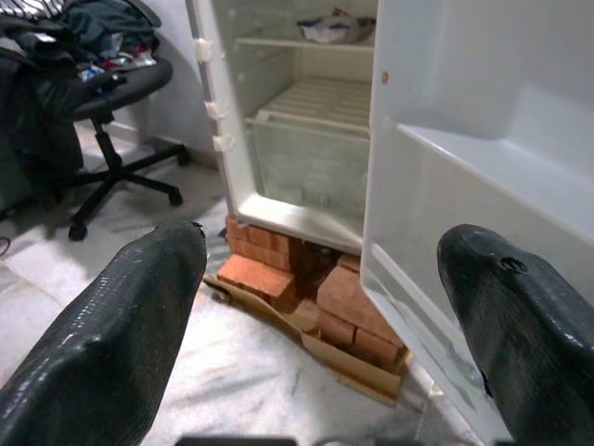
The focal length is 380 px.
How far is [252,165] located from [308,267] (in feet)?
1.125

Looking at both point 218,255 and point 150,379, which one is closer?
point 150,379

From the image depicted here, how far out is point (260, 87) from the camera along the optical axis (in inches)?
36.76

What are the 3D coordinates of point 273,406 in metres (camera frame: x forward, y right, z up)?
(0.848, -0.062, -0.417)

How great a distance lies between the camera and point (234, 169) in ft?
3.070

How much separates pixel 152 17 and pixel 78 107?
447 millimetres

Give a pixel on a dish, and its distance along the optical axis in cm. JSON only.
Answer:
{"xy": [330, 29], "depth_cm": 68.8}

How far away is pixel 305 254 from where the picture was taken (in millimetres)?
1075

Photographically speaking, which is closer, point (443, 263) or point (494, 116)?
point (443, 263)

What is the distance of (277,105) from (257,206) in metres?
0.268

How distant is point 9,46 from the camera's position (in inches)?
38.32

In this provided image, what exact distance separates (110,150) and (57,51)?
453 mm

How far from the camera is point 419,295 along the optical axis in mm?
560

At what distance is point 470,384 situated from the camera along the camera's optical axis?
19.93 inches

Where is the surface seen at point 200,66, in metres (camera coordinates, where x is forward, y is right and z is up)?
(0.779, -0.210, 0.325)

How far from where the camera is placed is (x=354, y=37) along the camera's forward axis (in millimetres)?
693

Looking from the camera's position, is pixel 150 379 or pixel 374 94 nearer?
pixel 150 379

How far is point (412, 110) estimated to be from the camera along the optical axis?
50.3 centimetres
